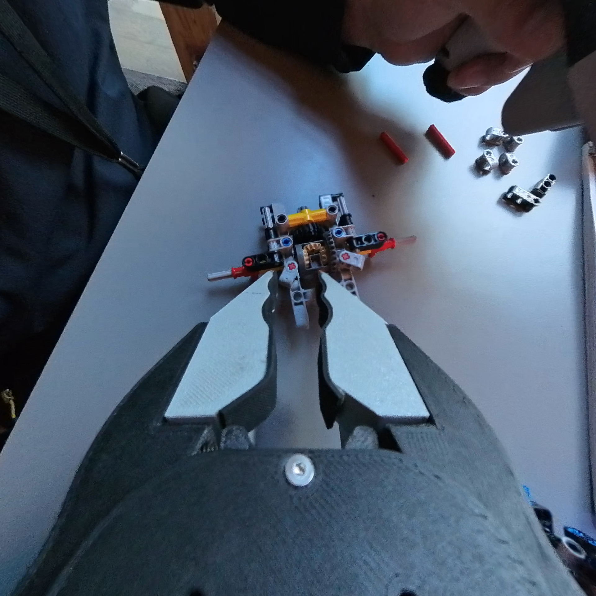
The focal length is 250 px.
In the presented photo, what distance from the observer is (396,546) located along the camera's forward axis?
0.041 metres

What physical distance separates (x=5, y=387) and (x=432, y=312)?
0.380m

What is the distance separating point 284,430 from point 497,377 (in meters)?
0.139

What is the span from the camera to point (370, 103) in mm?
212

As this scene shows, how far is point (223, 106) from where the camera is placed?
8.02 inches

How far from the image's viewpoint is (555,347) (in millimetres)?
166

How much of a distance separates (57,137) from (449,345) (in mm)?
274

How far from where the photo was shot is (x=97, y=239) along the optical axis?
188 millimetres

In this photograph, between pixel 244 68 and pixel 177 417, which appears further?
pixel 244 68

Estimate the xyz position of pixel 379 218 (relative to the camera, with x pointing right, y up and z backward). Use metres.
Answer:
(0.060, 0.059, -0.185)

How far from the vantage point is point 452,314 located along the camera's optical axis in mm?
169

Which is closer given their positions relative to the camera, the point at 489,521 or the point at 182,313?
the point at 489,521

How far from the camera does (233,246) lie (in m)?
0.174

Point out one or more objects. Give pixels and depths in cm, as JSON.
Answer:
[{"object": "small brick-built gear assembly", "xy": [311, 245], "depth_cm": 15.2}, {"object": "smooth grey table", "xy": [161, 225], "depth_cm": 17.5}]

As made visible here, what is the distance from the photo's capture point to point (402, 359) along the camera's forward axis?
8.0cm

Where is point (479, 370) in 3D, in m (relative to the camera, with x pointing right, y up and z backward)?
(0.116, -0.046, -0.160)

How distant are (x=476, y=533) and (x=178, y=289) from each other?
0.556ft

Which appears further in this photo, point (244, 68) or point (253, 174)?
point (244, 68)
